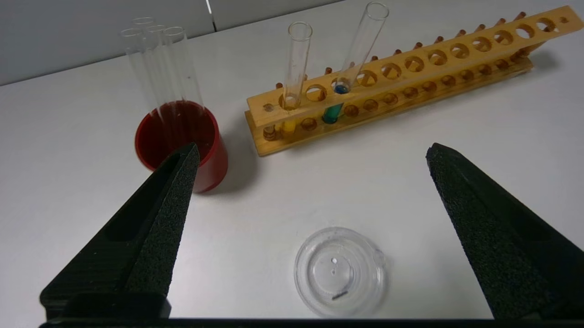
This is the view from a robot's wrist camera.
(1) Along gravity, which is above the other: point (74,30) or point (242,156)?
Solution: point (74,30)
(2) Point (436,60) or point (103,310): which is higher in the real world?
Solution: point (103,310)
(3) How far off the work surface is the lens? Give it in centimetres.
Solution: 35.4
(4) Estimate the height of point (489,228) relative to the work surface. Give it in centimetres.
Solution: 26.8
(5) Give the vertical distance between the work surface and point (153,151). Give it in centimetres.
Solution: 6.6
